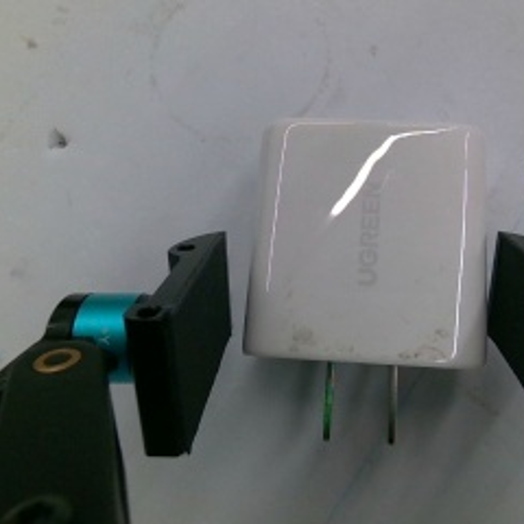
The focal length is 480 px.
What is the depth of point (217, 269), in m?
0.092
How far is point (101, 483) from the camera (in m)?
0.048
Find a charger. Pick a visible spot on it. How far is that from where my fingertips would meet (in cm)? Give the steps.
Where the fingertips would meet: at (359, 293), depth ≈ 11.4 cm
Charger: at (365, 241), depth ≈ 9.2 cm
Forward = object depth − fingertip depth = 9.2 − 11.4 = -2.2 cm
Right of the fingertips ≈ -0.1 cm
Down from the fingertips ≈ -1.2 cm
Distance = √(forward² + right² + down²) = √((-2.2)² + (-0.1)² + (-1.2)²) = 2.5 cm
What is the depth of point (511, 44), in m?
0.127
